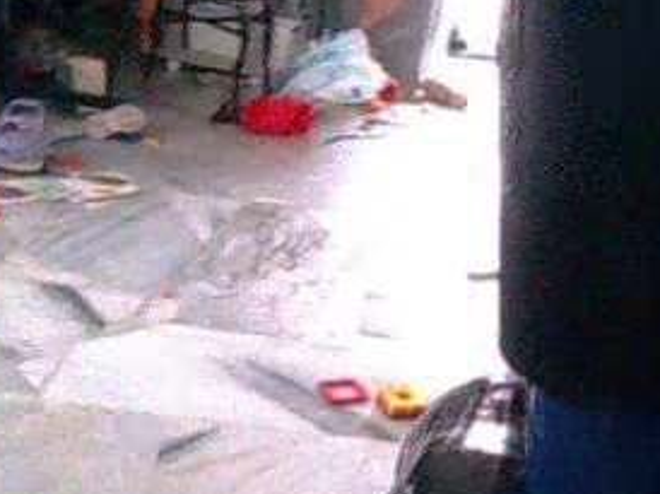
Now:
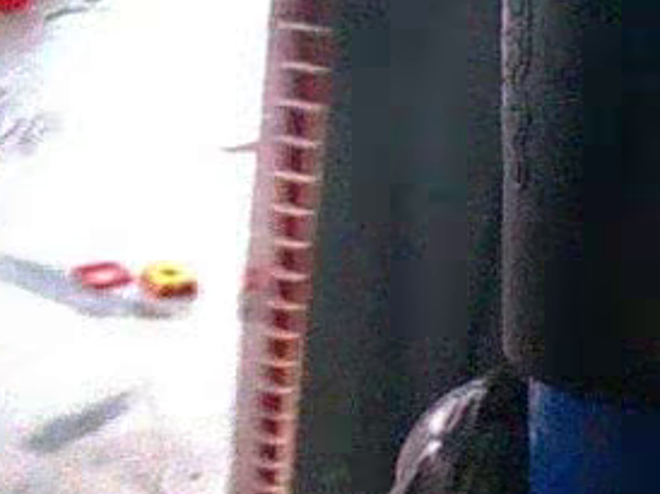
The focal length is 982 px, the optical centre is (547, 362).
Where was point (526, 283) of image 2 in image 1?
on the gripper
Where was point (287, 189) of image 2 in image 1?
hidden
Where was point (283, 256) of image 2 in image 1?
hidden
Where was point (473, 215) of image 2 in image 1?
out of view
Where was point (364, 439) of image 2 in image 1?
out of view
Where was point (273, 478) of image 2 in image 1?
out of view
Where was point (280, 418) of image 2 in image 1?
out of view
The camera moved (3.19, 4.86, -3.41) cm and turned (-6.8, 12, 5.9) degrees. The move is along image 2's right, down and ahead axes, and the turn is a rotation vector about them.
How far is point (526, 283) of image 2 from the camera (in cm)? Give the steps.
Same point in image 1: it moves with the camera, so can't triangulate
Depth ~ 6.2 cm
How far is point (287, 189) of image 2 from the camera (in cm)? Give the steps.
Same point in image 1: hidden, so can't triangulate
Depth ~ 45.2 cm
